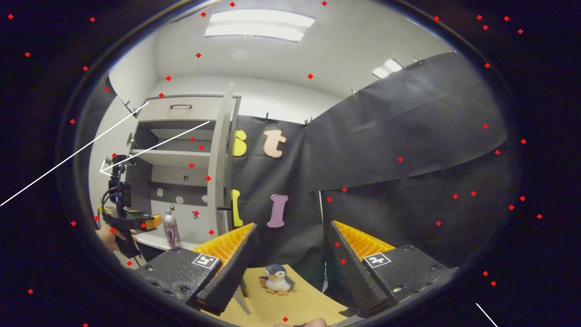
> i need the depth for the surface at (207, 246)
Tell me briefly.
Depth: 3 in.
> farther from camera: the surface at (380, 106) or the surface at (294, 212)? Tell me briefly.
Farther: the surface at (294, 212)
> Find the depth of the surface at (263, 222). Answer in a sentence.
I'd estimate 40 in.
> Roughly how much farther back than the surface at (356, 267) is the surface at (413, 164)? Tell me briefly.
15 in farther.
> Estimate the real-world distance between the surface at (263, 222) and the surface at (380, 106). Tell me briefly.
Estimated: 46 in.
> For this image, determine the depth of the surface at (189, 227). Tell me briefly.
Close to 23 in.
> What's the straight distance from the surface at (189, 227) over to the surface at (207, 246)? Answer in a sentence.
They're about 30 in apart.
